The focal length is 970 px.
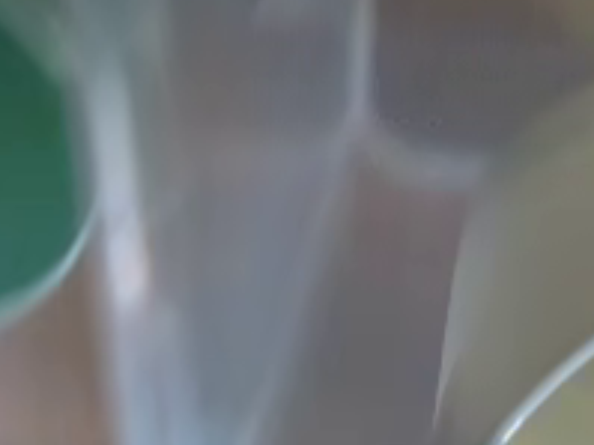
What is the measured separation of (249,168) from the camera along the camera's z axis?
0.817 feet

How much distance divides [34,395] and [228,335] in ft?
0.216

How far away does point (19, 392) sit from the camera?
305mm

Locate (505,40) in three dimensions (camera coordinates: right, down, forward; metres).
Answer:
(0.049, -0.042, 0.220)

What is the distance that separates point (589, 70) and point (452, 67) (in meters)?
0.032

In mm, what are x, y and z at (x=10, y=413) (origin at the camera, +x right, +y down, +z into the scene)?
(-84, 56, 310)

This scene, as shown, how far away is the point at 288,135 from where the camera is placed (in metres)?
0.242

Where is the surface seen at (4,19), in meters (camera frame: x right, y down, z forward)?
(-0.064, -0.046, 0.225)

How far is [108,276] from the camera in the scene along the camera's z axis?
274 millimetres

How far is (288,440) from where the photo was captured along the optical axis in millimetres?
299

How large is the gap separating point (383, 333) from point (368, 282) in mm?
18

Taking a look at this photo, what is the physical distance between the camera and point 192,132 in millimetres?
245

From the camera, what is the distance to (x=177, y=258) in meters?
0.266

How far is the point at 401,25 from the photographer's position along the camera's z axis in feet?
0.727

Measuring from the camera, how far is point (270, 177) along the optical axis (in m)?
0.249
